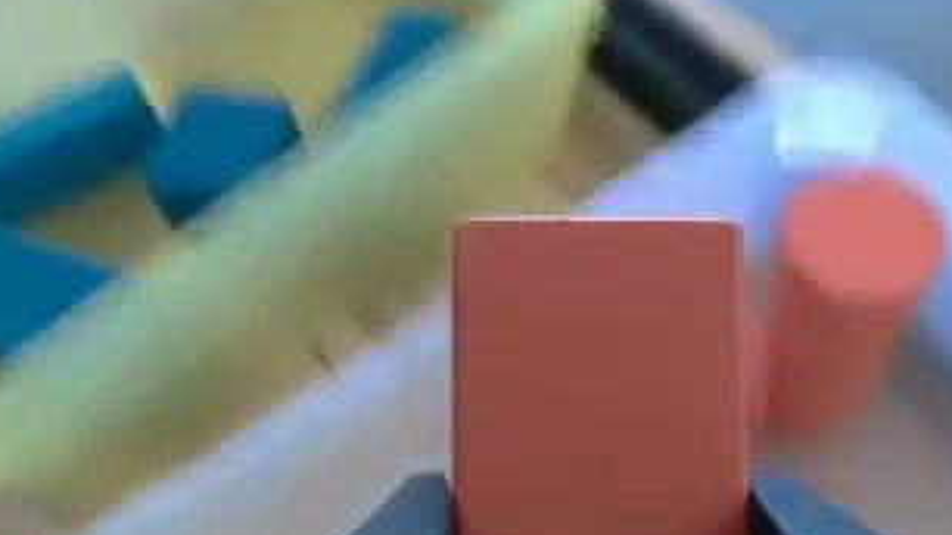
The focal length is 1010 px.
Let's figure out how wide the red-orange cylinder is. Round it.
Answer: approx. 3 centimeters
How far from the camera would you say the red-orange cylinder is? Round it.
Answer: approx. 18 centimeters
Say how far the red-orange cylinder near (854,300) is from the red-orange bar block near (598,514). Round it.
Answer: approx. 10 centimeters
